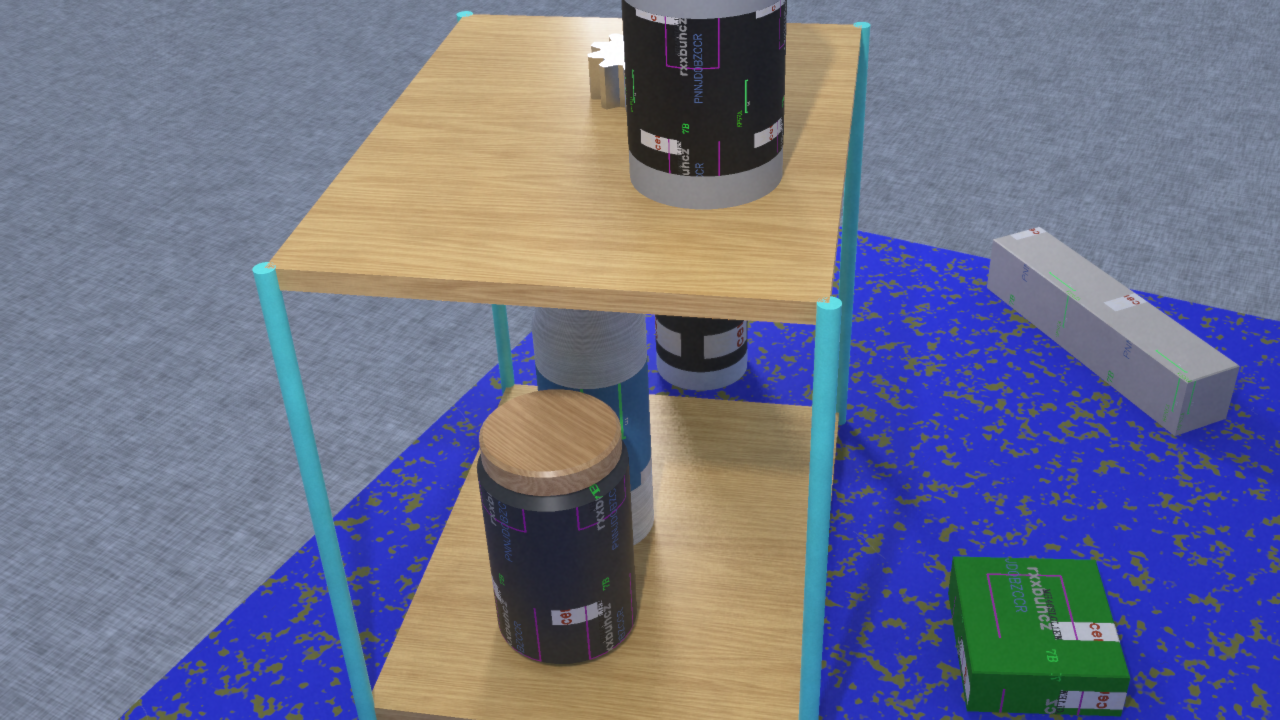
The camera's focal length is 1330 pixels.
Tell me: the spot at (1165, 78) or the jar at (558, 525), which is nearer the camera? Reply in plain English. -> The jar at (558, 525), I think.
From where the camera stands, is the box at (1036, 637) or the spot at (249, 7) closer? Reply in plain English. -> the box at (1036, 637)
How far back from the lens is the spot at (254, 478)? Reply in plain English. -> It's 208.3 centimeters away.
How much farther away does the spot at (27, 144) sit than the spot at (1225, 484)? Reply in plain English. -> The spot at (27, 144) is 234.2 centimeters farther back.
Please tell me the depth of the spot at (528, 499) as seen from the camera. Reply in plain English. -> Maybe 62.3 centimeters.
